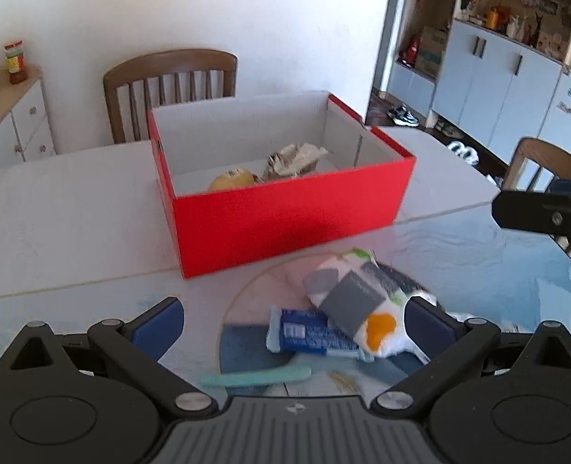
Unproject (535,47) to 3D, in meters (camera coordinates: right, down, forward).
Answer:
(1.635, -1.192, 1.555)

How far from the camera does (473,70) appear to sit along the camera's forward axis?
6.402 feet

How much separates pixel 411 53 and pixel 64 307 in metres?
2.982

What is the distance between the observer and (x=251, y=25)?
1008 millimetres

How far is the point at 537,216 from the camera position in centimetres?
11.7

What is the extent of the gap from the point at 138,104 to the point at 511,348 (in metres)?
1.151

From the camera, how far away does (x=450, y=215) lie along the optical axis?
47.4 cm

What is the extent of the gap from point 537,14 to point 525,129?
0.902 meters

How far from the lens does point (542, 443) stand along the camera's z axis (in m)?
0.039

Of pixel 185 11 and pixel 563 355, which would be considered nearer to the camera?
pixel 563 355

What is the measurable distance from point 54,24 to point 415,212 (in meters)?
1.143

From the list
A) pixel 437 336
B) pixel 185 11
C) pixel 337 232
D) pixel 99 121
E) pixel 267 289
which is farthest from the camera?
pixel 99 121

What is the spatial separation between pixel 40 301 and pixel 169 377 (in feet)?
1.087

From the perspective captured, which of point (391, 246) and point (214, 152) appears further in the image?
point (214, 152)

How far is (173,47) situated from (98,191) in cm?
76.8

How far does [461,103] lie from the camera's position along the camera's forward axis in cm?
215.2

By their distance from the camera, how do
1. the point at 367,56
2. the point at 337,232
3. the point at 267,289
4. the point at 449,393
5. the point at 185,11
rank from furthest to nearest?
the point at 367,56, the point at 185,11, the point at 337,232, the point at 267,289, the point at 449,393

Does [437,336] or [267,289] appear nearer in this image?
[437,336]

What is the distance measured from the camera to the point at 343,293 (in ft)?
0.990

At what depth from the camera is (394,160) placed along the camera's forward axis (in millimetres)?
401

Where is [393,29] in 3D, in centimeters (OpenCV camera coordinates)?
(94.1, -177.1, 253.2)

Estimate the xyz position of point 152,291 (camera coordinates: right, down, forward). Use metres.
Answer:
(-0.136, 0.062, 0.329)

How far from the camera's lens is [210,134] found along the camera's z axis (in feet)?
1.520
